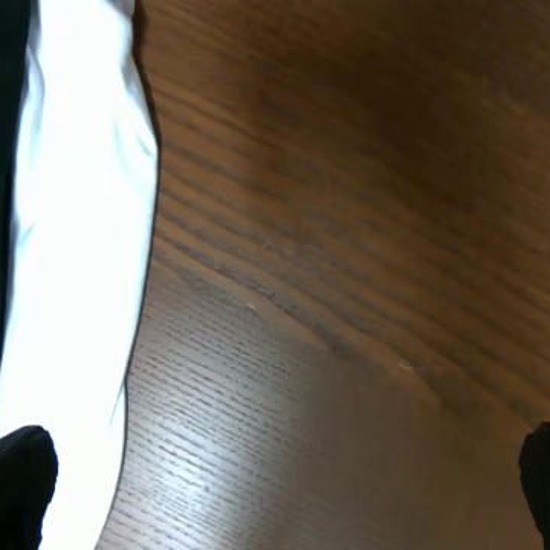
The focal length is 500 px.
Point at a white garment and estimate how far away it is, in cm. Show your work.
Pixel: (89, 147)
Edge pixels: (13, 268), (144, 281)
Span in pixels = sqrt((144 - 13)**2 + (281 - 268)**2) = 132 px
Real span ~ 5.8 cm
Distance = focal length * real span / span in pixels = 500 * 5.8 / 132 = 22.0 cm
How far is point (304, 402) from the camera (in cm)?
24.1
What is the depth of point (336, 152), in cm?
22.8
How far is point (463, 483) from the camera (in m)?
0.247
